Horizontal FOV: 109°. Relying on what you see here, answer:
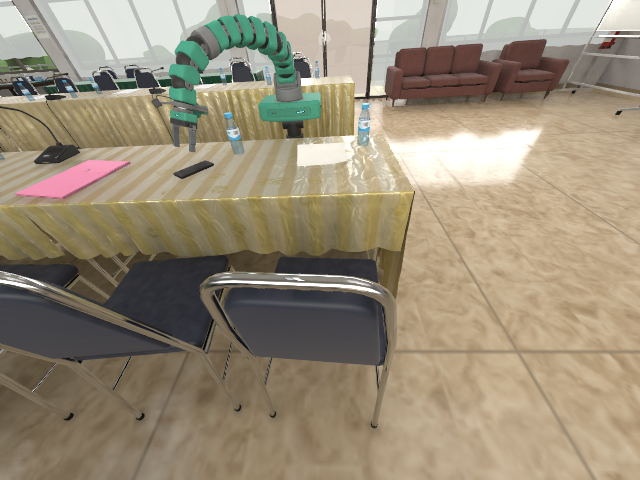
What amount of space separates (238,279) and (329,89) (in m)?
2.78

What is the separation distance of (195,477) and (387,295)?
3.564 ft

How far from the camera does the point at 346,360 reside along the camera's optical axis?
0.55m

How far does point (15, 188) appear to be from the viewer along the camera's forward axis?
3.100 ft

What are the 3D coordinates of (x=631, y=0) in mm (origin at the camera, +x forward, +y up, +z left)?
(3458, 3651, -4749)

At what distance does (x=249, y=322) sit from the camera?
15.33 inches

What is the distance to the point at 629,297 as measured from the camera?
1242 mm

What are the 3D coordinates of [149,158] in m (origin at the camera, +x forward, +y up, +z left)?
(1.116, 0.401, 0.839)

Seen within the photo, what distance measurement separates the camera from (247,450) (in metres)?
0.86

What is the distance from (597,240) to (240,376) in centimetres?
242.8

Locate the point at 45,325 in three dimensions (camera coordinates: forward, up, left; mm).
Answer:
(456, -172, 551)

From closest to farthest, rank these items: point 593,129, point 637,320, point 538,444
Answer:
point 538,444, point 637,320, point 593,129

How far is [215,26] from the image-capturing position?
0.83m

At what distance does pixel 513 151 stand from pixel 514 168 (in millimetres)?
501

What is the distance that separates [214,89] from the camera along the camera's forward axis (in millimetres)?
2615

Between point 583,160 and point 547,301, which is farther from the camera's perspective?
point 583,160

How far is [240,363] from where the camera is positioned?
1.10m

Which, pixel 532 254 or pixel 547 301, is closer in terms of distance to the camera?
pixel 547 301

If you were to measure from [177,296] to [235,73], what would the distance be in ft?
11.96

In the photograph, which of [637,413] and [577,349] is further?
[577,349]

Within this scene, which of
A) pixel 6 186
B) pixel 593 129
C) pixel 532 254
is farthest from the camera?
pixel 593 129

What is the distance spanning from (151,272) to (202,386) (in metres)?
0.57

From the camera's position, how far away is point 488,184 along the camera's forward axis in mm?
2183
